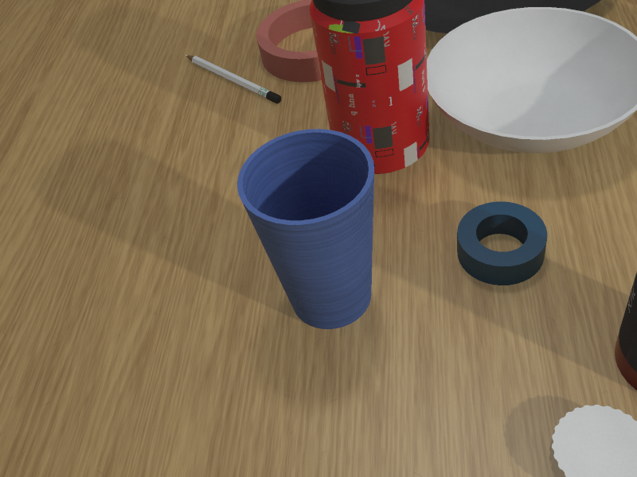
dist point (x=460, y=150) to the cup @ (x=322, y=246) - 20.6 cm.
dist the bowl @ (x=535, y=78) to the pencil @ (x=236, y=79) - 25.5 cm.
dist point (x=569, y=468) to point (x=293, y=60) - 39.8 cm.
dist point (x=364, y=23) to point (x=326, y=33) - 2.7 cm.
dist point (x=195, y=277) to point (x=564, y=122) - 29.7 cm.
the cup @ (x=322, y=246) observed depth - 37.5 cm.
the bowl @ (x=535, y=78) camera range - 57.5 cm.
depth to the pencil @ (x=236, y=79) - 63.1 cm.
